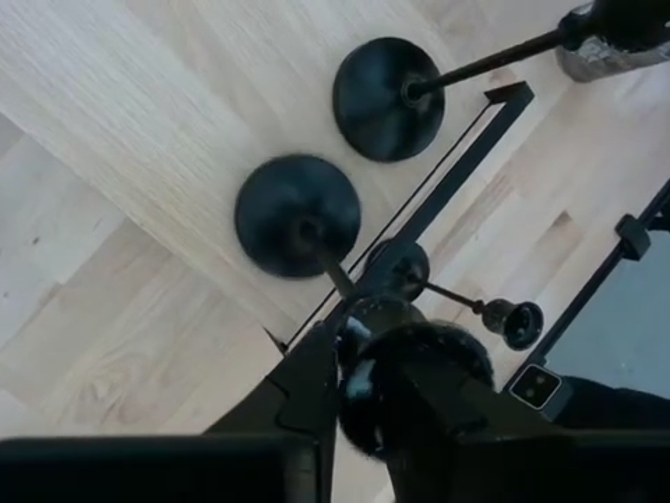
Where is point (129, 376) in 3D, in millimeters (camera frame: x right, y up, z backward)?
(-174, -105, -368)

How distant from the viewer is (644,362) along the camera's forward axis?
6.375 feet

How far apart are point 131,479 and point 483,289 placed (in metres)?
0.490

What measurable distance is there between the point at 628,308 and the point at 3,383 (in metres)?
2.091

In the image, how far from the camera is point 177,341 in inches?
14.95

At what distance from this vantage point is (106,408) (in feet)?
1.197

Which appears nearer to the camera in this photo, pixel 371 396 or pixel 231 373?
pixel 371 396

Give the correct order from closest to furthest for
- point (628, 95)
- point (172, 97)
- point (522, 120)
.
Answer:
1. point (172, 97)
2. point (522, 120)
3. point (628, 95)

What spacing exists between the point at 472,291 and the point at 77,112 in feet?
1.320

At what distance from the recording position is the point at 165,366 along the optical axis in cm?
37.8

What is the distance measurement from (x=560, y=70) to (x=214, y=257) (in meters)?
0.435

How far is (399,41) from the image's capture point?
25.1 centimetres

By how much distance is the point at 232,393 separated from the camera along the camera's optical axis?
404 mm

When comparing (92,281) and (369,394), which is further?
(92,281)

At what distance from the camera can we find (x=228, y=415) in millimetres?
63

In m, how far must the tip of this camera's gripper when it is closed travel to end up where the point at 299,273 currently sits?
0.142

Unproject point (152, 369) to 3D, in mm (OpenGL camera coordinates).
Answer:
(-156, -101, -375)

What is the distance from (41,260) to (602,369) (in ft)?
6.726

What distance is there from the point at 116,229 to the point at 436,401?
0.343m

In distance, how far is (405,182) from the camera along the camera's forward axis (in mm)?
274

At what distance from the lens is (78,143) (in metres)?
0.208

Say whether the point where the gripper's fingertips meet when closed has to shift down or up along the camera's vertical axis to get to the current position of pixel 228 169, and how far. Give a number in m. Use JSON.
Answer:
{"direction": "up", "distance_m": 0.063}

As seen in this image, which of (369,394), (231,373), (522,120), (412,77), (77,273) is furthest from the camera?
(522,120)

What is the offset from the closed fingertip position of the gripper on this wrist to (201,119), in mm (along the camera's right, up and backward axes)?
(-71, 88, -118)

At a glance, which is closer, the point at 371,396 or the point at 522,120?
the point at 371,396

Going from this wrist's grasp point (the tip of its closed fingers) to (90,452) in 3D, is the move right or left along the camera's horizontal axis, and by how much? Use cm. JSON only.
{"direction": "left", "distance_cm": 2.2}

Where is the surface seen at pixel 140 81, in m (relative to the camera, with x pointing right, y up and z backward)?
(-0.095, 0.083, -0.214)
